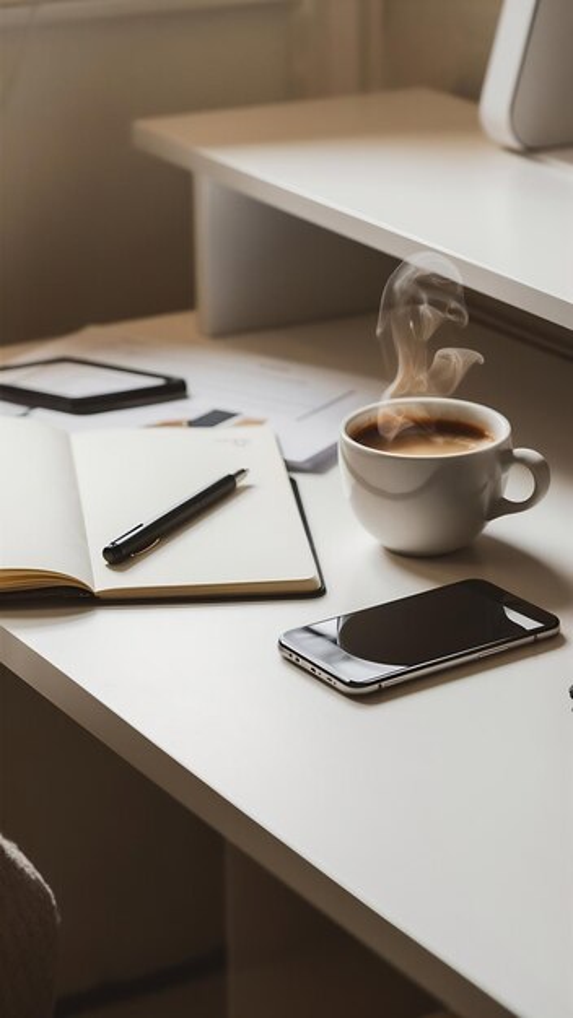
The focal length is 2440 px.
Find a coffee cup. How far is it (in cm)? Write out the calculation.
Pixel: (432, 472)
Edges: (341, 467), (549, 477)
Apparent span = sqrt((549 - 341)^2 + (477 - 467)^2) = 208 px
True span ≈ 11.6 cm
Distance = focal length * true span / apparent span = 2440 * 11.6 / 208 = 136.1 cm
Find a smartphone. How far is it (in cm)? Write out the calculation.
Pixel: (415, 635)
Edges: (288, 657), (552, 615)
Apparent span = sqrt((552 - 288)^2 + (657 - 615)^2) = 267 px
True span ≈ 13.9 cm
Distance = focal length * true span / apparent span = 2440 * 13.9 / 267 = 127.0 cm
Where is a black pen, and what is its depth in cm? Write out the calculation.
Pixel: (170, 521)
Edges: (106, 560), (246, 472)
Apparent span = sqrt((246 - 106)^2 + (560 - 472)^2) = 165 px
True span ≈ 9.3 cm
Distance = focal length * true span / apparent span = 2440 * 9.3 / 165 = 137.5 cm
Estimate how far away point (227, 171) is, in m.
1.692
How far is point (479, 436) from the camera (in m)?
1.391
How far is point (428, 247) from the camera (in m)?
1.492
